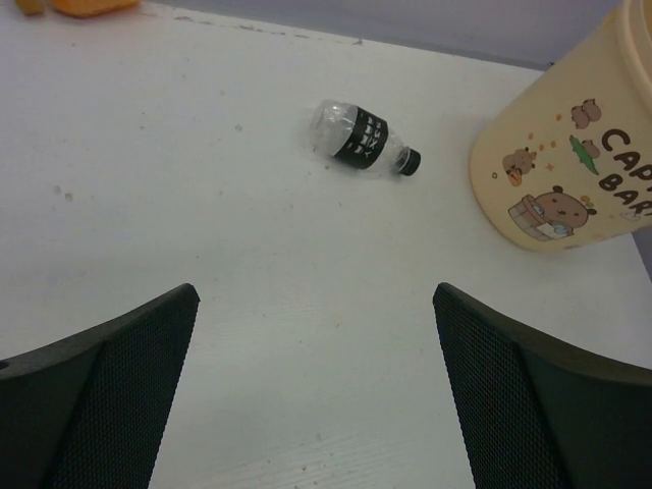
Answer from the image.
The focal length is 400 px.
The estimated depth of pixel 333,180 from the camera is 0.462 m.
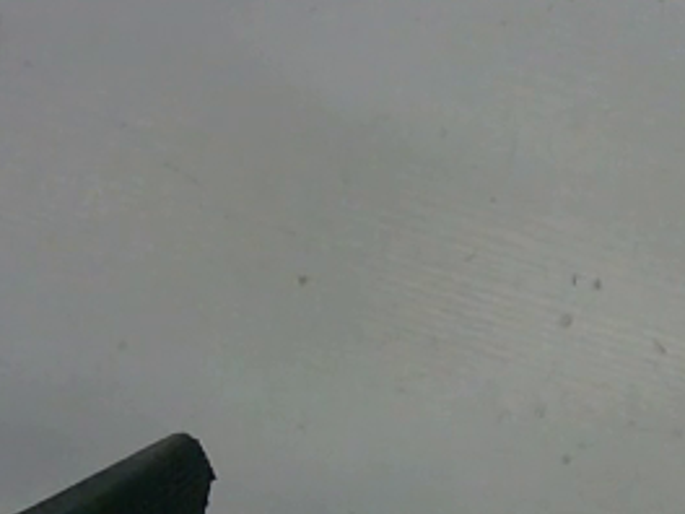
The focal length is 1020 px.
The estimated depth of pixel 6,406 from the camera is 0.311 m.
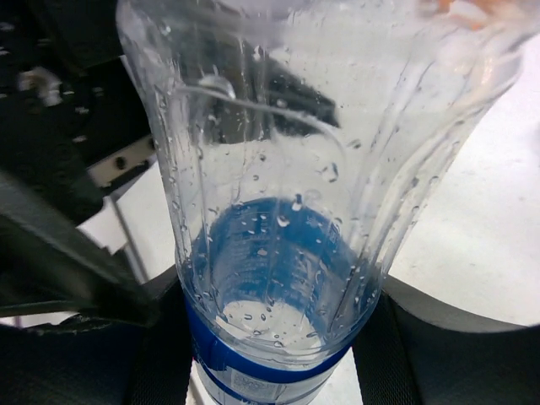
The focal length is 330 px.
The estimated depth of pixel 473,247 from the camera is 0.360 m.
